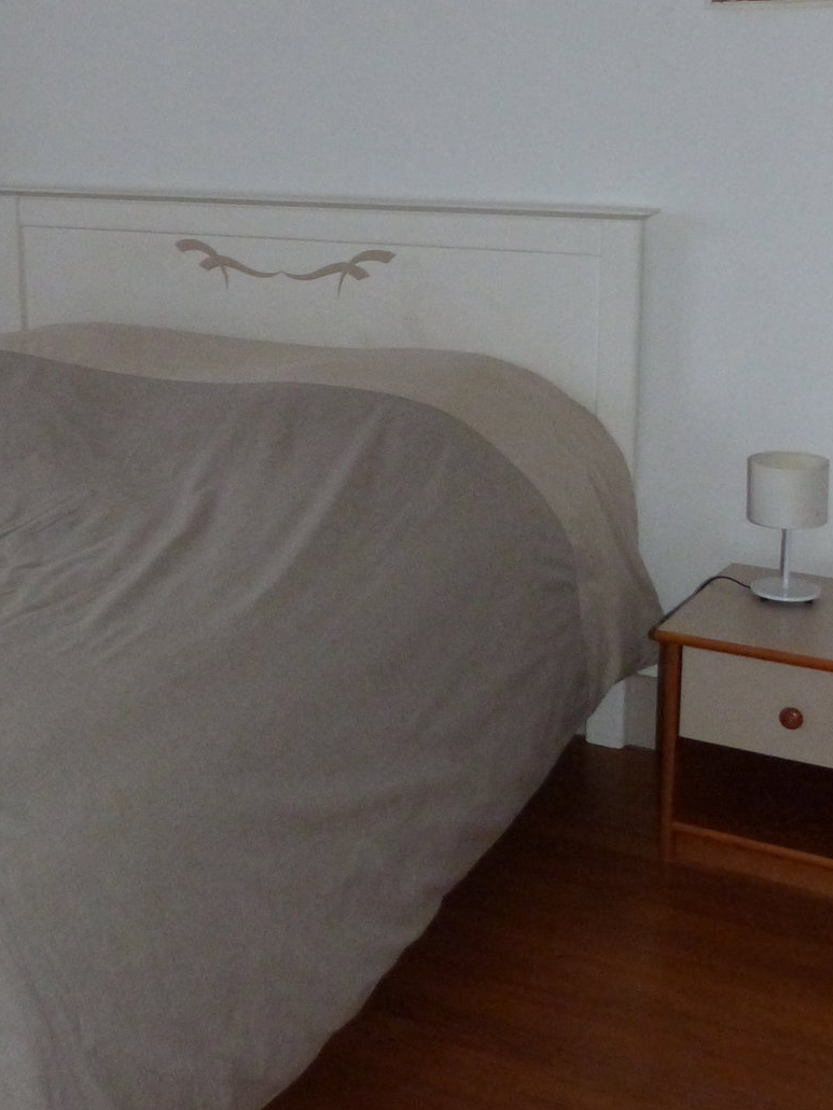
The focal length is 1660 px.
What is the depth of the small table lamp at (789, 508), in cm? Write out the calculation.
Endpoints: (789, 451), (785, 604)
Actual size ~ 27.3 cm
Size in the image = sqrt((789 - 785)**2 + (604 - 451)**2) = 153 px
Distance from the camera = focal length * actual size / size in the image = 1660 * 27.3 / 153 = 296.2 cm
